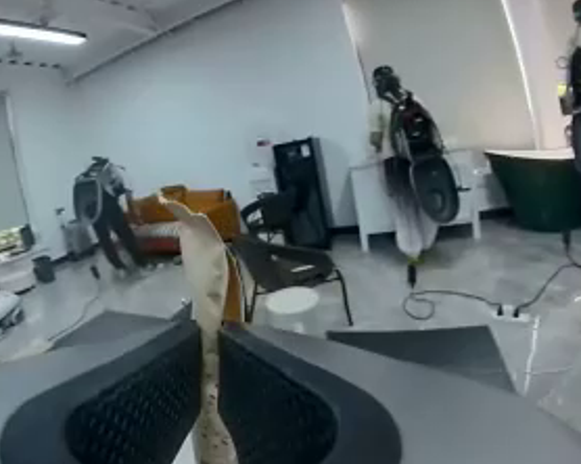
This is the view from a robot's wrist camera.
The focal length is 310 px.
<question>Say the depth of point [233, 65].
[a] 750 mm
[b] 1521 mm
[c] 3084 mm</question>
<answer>c</answer>
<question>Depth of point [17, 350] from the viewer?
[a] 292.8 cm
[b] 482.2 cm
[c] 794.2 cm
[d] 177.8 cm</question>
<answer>d</answer>
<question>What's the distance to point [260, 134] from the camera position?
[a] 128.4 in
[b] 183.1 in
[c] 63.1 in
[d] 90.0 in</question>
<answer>a</answer>
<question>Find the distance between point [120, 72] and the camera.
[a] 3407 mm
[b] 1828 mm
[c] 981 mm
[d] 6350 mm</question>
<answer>a</answer>
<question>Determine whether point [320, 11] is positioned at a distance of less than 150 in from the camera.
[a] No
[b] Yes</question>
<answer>b</answer>
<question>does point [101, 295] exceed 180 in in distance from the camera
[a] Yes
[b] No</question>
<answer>b</answer>
